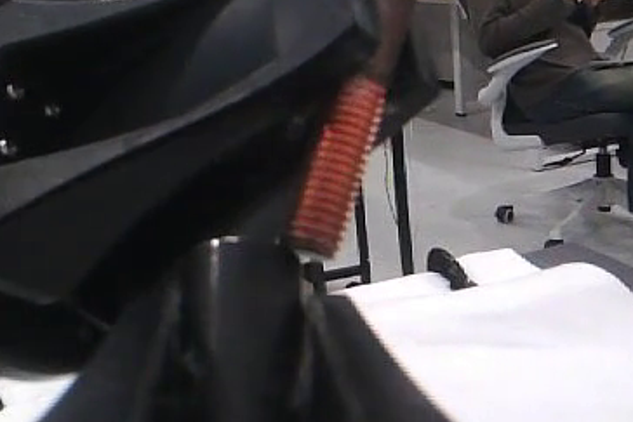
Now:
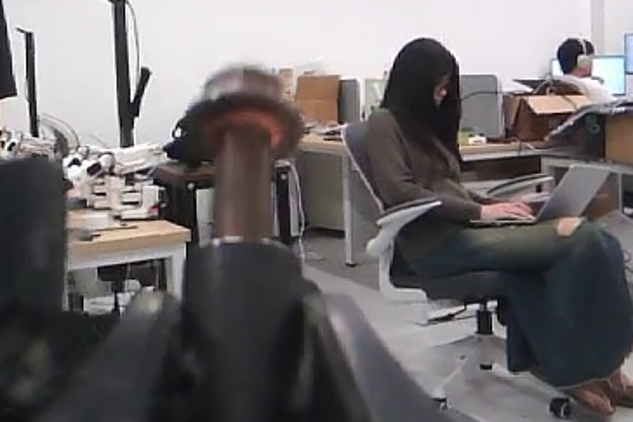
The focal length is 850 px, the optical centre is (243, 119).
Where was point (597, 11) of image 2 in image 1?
out of view
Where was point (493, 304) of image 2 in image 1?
[613, 147]
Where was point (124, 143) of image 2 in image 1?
out of view
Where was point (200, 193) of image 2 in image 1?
hidden
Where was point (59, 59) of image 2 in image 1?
out of view
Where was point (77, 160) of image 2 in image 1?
hidden
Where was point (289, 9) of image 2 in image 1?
out of view
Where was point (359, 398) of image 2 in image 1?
on the gripper
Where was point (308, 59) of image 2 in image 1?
out of view
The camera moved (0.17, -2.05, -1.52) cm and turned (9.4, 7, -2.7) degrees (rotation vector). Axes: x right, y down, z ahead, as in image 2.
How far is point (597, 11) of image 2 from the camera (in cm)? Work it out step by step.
Same point in image 1: out of view, so can't triangulate
Depth: about 597.6 cm
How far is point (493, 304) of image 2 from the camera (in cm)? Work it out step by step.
Same point in image 1: (613, 147)
Lens distortion: small
With the camera's turn undone = (613, 147) rotated by (-9.4, -7, 2.7) degrees = (496, 299)
Parallax in y = 299 - 304 = -5 px, too small to triangulate
Depth: about 298.1 cm
